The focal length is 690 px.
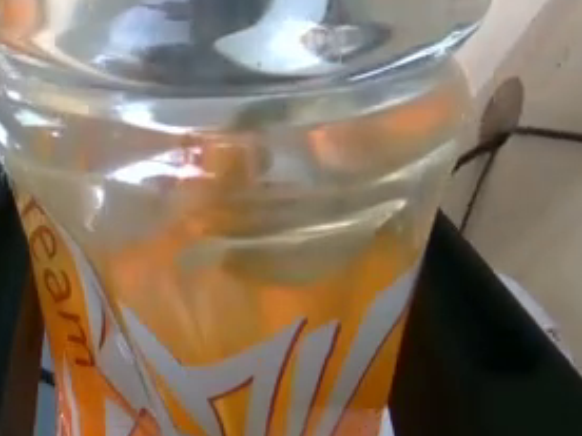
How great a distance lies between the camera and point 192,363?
8.5 centimetres

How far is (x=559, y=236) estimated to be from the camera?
1.315 feet

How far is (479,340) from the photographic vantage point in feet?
0.30

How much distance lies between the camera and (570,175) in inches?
16.01

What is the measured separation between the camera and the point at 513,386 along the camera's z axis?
0.09 metres

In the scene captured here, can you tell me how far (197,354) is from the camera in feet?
0.28

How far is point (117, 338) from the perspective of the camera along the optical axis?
8.6 cm

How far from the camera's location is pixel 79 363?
93mm
